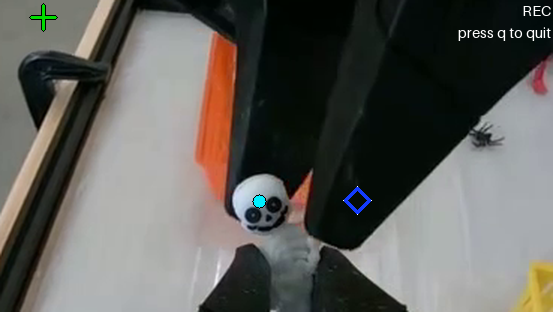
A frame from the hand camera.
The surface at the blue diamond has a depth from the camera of 9.1 centimeters.
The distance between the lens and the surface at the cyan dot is 10.3 centimeters.
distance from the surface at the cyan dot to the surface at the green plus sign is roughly 206.7 centimeters
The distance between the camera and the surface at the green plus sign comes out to 187.5 centimeters.
